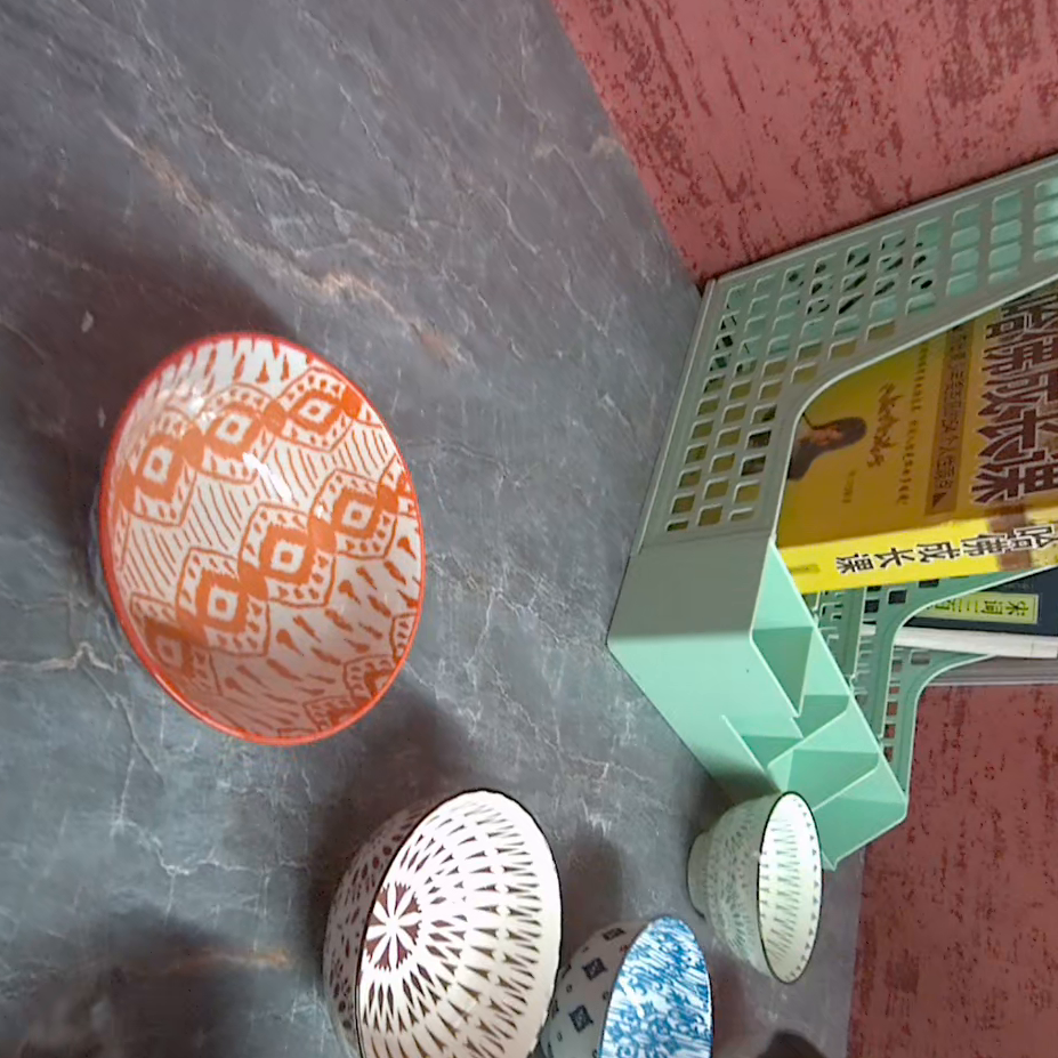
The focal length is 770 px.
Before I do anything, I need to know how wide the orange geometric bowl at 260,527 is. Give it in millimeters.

107 mm

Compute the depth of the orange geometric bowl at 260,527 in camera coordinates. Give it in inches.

11.1 in

